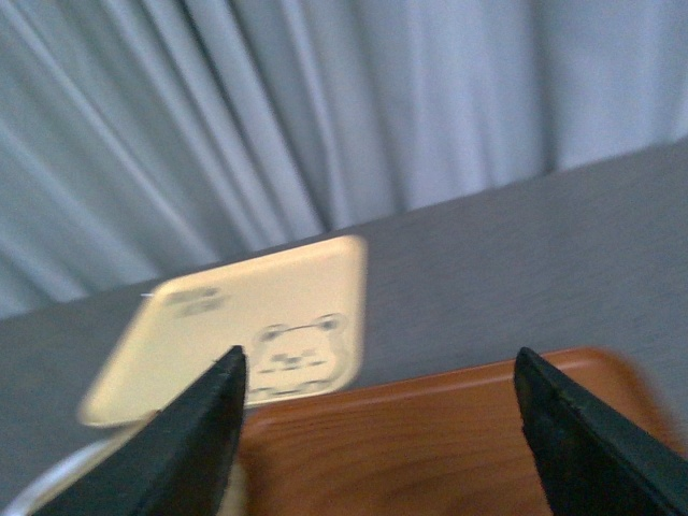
If you measured from the camera, would the spot at [39, 99] or the spot at [577, 73] be closer? -> The spot at [577, 73]
At what distance from the camera does the spot at [102, 252] appear? -> Around 63.2 centimeters
Can you tell how far the spot at [156, 118] is from the camera? -> Around 50.2 centimeters
Say how much deeper the spot at [155, 188] sits than the spot at [548, 191]. -> Around 7.3 centimeters
